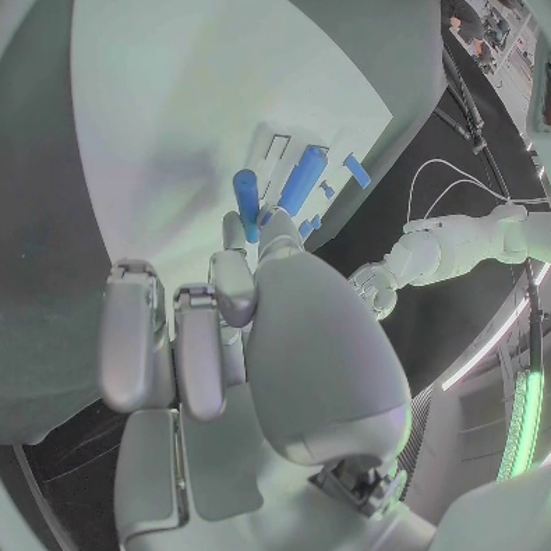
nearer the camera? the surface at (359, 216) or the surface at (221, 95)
The surface at (221, 95).
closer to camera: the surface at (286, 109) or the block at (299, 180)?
The surface at (286, 109).
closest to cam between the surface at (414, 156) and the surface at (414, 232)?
The surface at (414, 232).
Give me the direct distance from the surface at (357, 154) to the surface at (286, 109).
19.8 cm.
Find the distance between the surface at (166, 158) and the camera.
8.8 cm.
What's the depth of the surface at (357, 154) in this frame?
26.0 cm.
